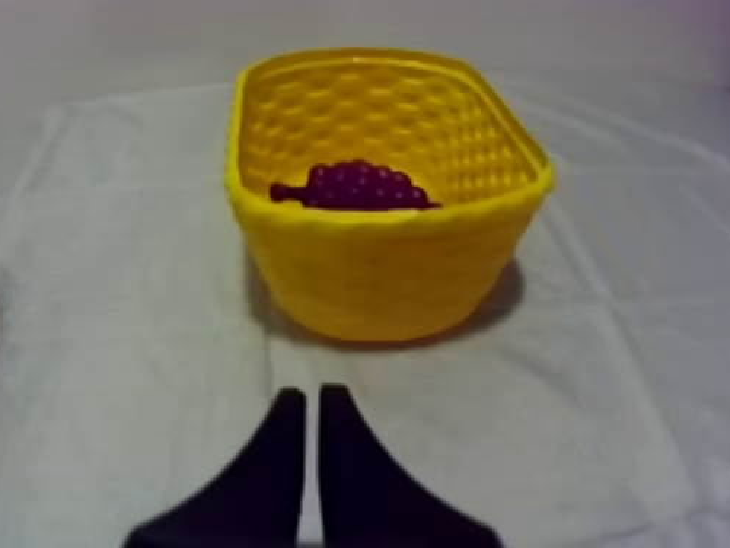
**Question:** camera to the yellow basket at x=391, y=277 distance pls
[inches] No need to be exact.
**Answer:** 11 inches.

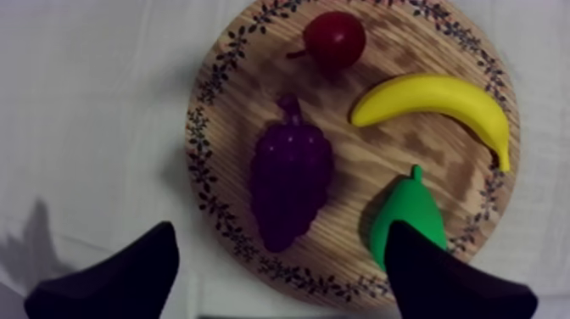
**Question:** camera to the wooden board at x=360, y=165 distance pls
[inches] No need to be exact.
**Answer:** 11 inches.

